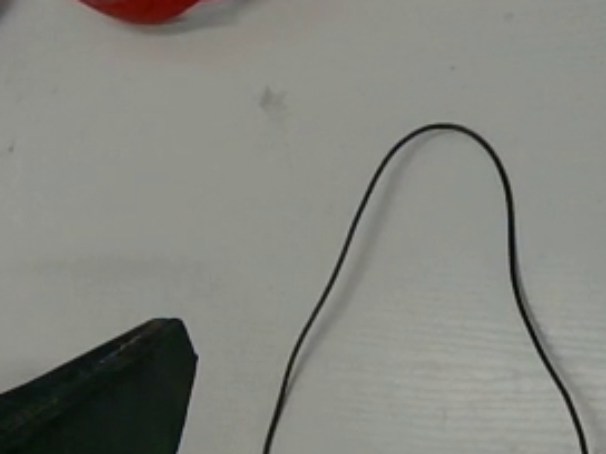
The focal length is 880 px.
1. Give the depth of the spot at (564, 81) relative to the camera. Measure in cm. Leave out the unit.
40.9
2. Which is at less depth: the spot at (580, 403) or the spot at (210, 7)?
spot at (580, 403)
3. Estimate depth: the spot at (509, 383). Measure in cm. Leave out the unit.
38.4
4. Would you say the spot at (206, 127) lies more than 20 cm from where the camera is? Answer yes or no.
Yes
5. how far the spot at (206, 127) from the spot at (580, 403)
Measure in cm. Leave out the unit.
26.5
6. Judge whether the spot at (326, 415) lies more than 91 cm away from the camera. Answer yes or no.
No
